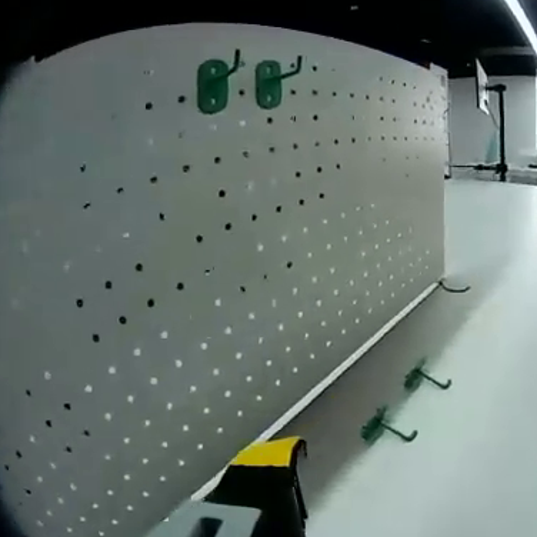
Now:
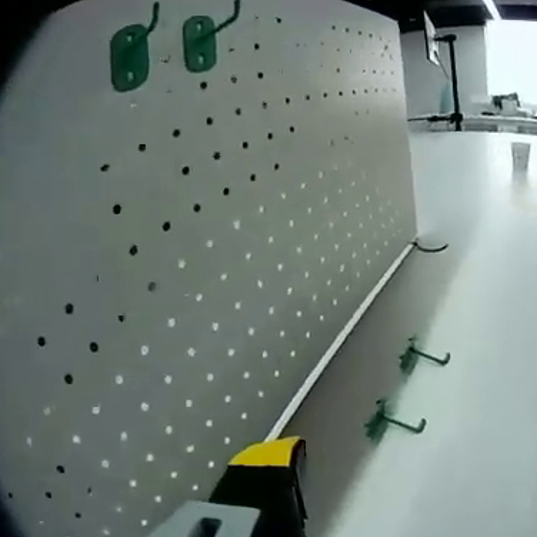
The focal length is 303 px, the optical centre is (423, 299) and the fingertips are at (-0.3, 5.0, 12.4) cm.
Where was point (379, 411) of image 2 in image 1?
[377, 417]
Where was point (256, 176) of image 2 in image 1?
[304, 201]
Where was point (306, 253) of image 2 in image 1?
[337, 274]
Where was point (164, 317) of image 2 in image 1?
[186, 313]
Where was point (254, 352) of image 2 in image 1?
[260, 359]
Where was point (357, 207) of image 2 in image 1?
[388, 242]
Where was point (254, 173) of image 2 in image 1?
[303, 199]
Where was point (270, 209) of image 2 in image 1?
[312, 231]
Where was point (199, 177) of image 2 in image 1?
[254, 196]
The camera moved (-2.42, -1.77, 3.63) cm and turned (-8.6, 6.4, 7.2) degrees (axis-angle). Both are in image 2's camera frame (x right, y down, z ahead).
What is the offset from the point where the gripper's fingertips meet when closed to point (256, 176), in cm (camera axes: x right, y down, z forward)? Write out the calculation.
Same point in image 1: (304, 201)
Lens distortion: too large to triangulate
Estimated depth: about 18.2 cm
Right of the camera: about -12.1 cm
Down from the camera: about -8.9 cm
From the fingertips = (right, down, depth) - fingertips = (-12.1, -8.9, 18.2) - (-0.3, 5.0, 12.4) = (-11.8, -13.9, 5.8) cm
If I closed now, would that point be between the fingertips? no
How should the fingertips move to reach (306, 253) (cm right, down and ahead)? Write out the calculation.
Same point in image 1: (337, 274)
Lens distortion: too large to triangulate
Estimated depth: about 25.7 cm
Right of the camera: about -10.6 cm
Down from the camera: about -4.1 cm
From the fingertips = (right, down, depth) - fingertips = (-10.6, -4.1, 25.7) - (-0.3, 5.0, 12.4) = (-10.3, -9.1, 13.3) cm
If I closed now, would that point be between the fingertips? no
